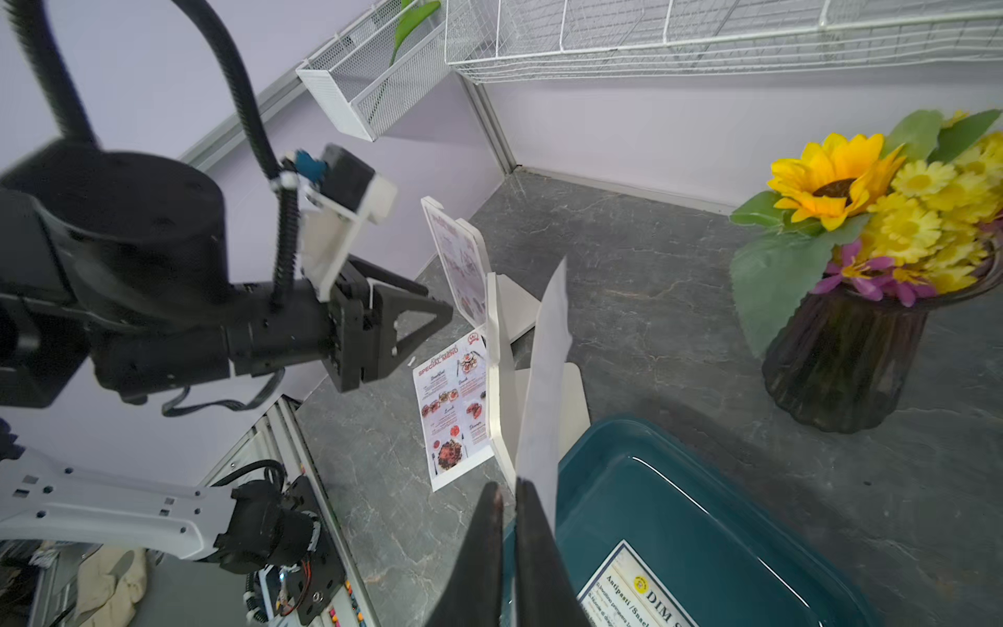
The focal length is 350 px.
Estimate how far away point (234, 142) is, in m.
0.534
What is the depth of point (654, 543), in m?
0.355
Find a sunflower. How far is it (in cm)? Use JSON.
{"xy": [834, 181], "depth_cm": 23.7}
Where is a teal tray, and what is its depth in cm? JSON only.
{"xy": [639, 492], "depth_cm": 38.3}
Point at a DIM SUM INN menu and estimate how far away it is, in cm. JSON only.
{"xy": [451, 377], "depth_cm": 58.8}
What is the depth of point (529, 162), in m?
0.834
